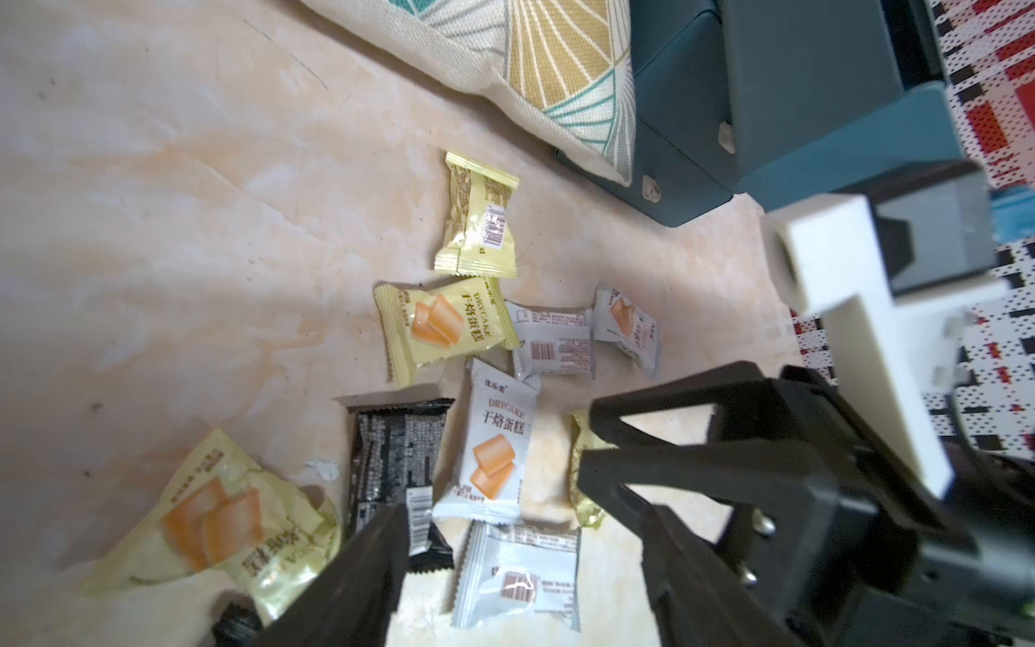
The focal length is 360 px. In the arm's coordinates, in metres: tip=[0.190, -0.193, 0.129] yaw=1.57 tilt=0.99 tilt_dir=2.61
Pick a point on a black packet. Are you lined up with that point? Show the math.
Black packet: pixel (397, 432)
Where the gripper would land if lowered vertically: (390, 495)
Gap right in the image ≈ 0.001 m
Gap up in the image ≈ 0.027 m
Image right, in the arm's axes = (cos(yaw), sin(yaw)) = (cos(1.57), sin(1.57)) = (0.001, 1.000)
Image up, in the arm's axes = (-sin(yaw), cos(yaw)) = (-1.000, 0.001)
Move = gap right · image right + gap up · image up = 0.001 · (0.001, 1.000) + 0.027 · (-1.000, 0.001) = (-0.027, 0.001) m
New position = tip + move = (0.190, -0.193) + (-0.027, 0.001) = (0.163, -0.192) m
Distance to move = √((-0.027)² + 0.001²) = 0.027 m
Lined up (within 0.02 m)? 0.027 ≥ 0.02, so no
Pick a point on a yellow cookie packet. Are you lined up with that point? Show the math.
Yellow cookie packet: pixel (454, 319)
Where the gripper would land if lowered vertically: (390, 495)
Gap right in the image ≈ 0.028 m
Gap up in the image ≈ 0.089 m
Image right, in the arm's axes = (cos(yaw), sin(yaw)) = (cos(1.57), sin(1.57)) = (0.001, 1.000)
Image up, in the arm's axes = (-sin(yaw), cos(yaw)) = (-1.000, 0.001)
Move = gap right · image right + gap up · image up = 0.028 · (0.001, 1.000) + 0.089 · (-1.000, 0.001) = (-0.089, 0.028) m
New position = tip + move = (0.190, -0.193) + (-0.089, 0.028) = (0.101, -0.165) m
Distance to move = √((-0.089)² + 0.028²) = 0.093 m
Lined up (within 0.02 m)? 0.093 ≥ 0.02, so no
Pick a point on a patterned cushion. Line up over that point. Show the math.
Patterned cushion: pixel (540, 55)
Where the gripper would land if lowered vertically: (390, 495)
Gap right in the image ≈ 0.029 m
Gap up in the image ≈ 0.207 m
Image right, in the arm's axes = (cos(yaw), sin(yaw)) = (cos(1.57), sin(1.57)) = (0.001, 1.000)
Image up, in the arm's axes = (-sin(yaw), cos(yaw)) = (-1.000, 0.001)
Move = gap right · image right + gap up · image up = 0.029 · (0.001, 1.000) + 0.207 · (-1.000, 0.001) = (-0.207, 0.029) m
New position = tip + move = (0.190, -0.193) + (-0.207, 0.029) = (-0.017, -0.164) m
Distance to move = √((-0.207)² + 0.029²) = 0.209 m
Lined up to begin with (within 0.02 m)? 0.209 ≥ 0.02, so no
